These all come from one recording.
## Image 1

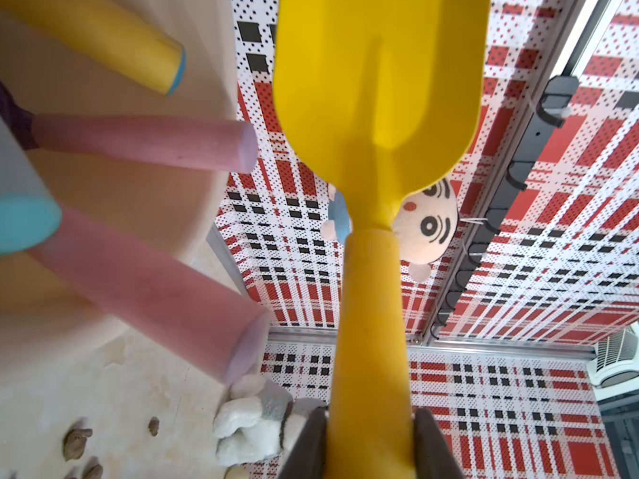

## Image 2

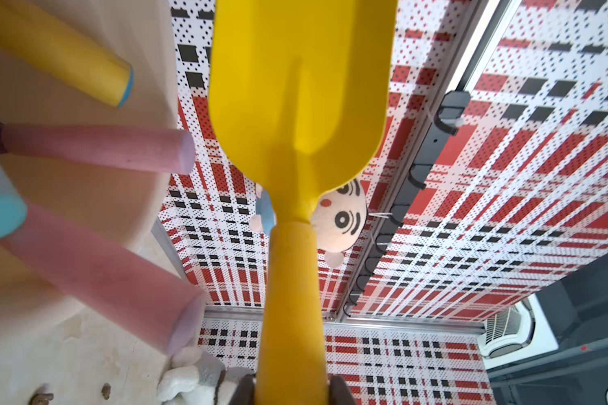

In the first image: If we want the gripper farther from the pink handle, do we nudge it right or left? right
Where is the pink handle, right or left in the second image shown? left
